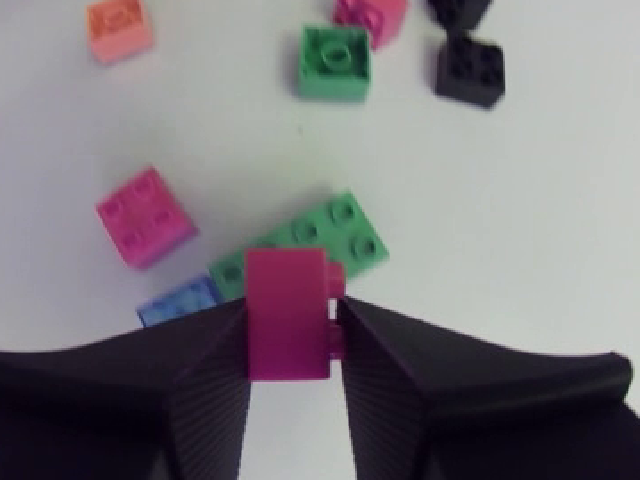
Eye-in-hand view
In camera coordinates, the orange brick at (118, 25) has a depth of 18.0 cm.
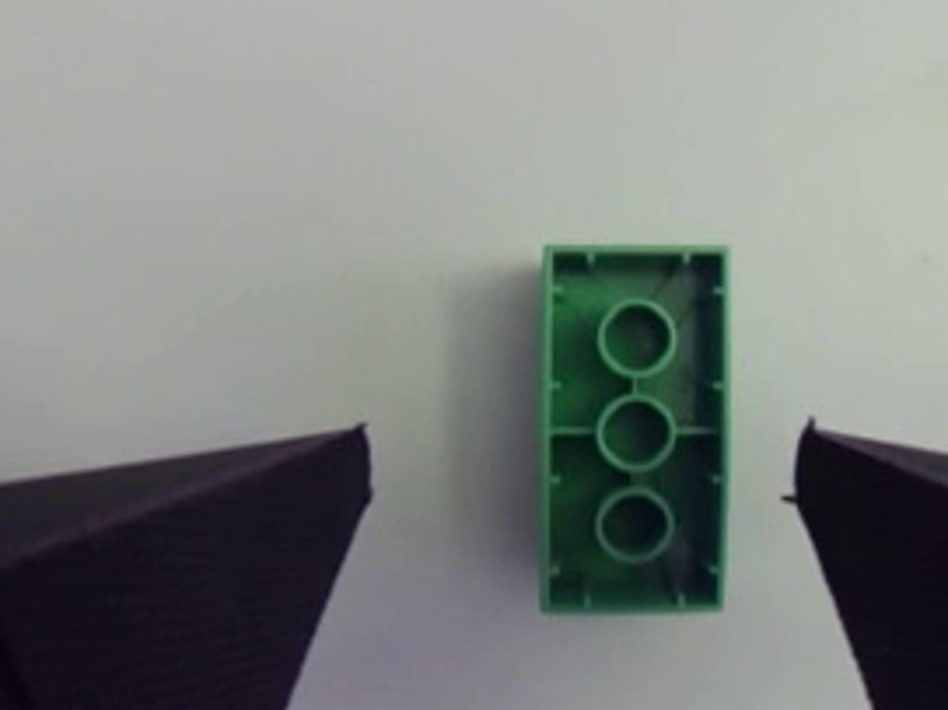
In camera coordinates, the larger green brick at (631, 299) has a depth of 13.0 cm.
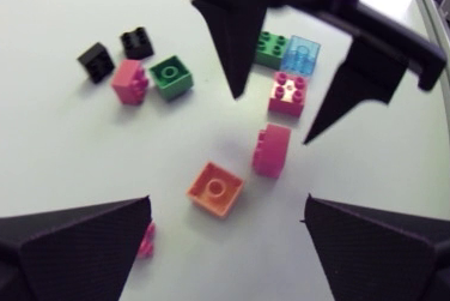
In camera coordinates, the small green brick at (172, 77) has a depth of 24.2 cm.
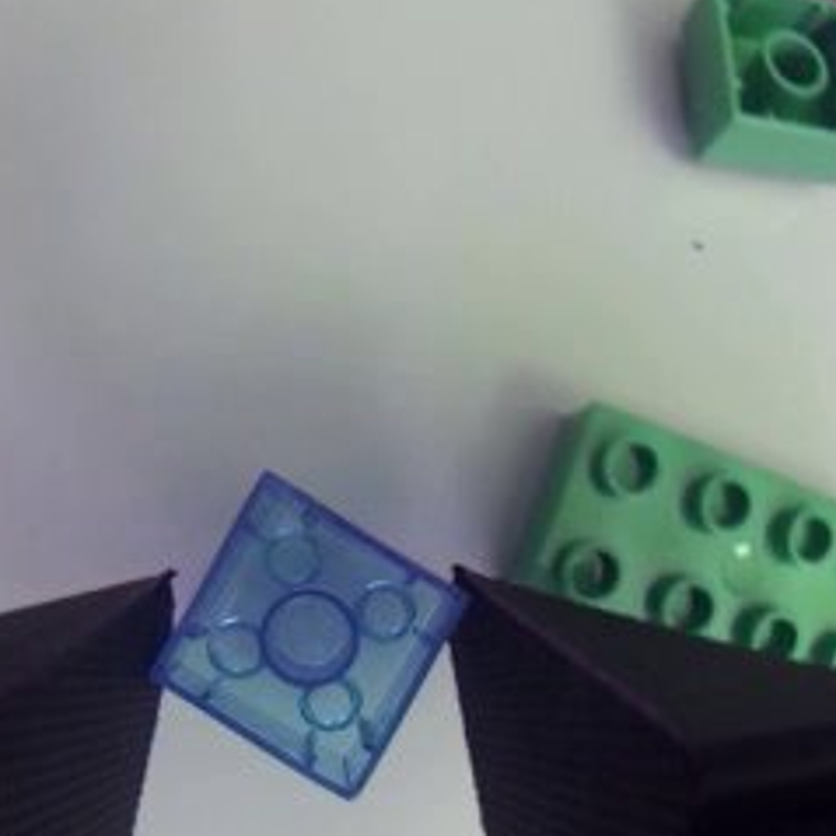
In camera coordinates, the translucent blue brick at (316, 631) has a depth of 8.9 cm.
